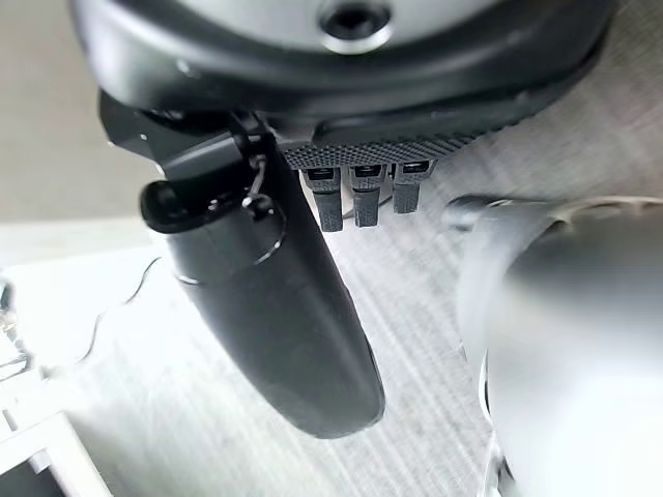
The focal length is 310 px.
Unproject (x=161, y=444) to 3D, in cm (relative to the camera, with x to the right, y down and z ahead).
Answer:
(-53.3, 59.6, 100.6)

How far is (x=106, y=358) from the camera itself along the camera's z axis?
105.2cm

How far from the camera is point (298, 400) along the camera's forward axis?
0.077m

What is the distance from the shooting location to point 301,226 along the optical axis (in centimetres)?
6.3

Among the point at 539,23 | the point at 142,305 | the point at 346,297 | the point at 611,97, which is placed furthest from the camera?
the point at 142,305

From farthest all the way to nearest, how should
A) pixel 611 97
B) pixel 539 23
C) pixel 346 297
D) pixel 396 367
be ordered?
1. pixel 396 367
2. pixel 611 97
3. pixel 346 297
4. pixel 539 23

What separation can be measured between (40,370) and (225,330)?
5.425ft

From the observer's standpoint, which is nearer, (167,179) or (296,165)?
(167,179)

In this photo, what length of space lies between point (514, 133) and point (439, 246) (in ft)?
0.693

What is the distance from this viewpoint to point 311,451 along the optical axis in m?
0.756

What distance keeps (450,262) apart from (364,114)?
21.77 inches

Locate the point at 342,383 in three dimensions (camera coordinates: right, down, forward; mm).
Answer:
(3, 31, 78)

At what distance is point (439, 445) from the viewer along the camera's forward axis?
625 mm

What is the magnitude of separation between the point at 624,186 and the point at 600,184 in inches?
1.19

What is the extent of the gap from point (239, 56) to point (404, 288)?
0.589m

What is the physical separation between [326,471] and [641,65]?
0.948 m

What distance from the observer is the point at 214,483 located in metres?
0.924

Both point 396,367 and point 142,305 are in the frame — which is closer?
point 396,367

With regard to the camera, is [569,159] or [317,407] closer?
[317,407]

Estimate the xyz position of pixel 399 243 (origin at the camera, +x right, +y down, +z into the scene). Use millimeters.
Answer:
(134, -28, 591)

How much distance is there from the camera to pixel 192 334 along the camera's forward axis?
2.802ft

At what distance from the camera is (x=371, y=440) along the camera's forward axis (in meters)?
0.686

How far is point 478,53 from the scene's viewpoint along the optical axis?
4.2cm
